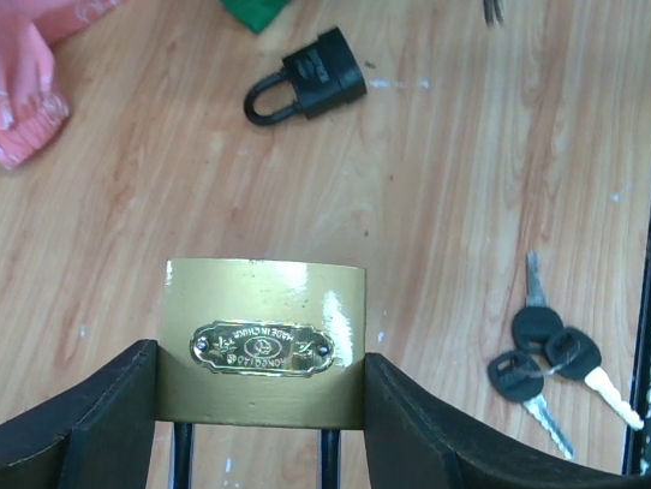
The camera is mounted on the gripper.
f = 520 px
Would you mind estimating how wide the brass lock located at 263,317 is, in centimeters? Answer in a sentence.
To grasp the brass lock located at 263,317, the gripper must open about 5.5 centimeters.
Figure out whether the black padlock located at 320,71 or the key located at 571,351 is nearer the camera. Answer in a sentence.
Weighing the key located at 571,351 against the black padlock located at 320,71 for camera distance, the nearer is the key.
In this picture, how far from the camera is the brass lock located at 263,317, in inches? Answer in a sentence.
The depth of the brass lock located at 263,317 is 5.4 inches.
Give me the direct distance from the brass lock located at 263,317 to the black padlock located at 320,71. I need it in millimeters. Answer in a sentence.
The brass lock located at 263,317 and the black padlock located at 320,71 sit about 287 millimeters from each other.
